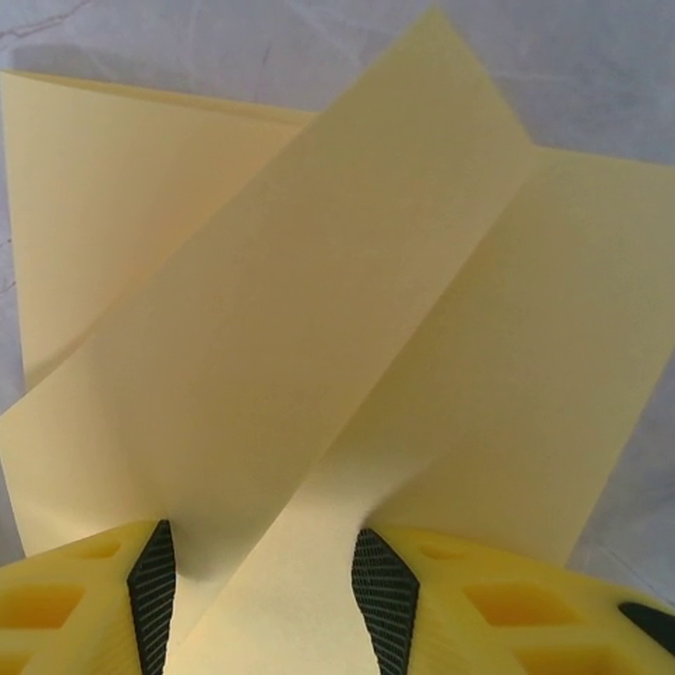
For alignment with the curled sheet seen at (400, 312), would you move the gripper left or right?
right
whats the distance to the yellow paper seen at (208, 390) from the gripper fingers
31 mm
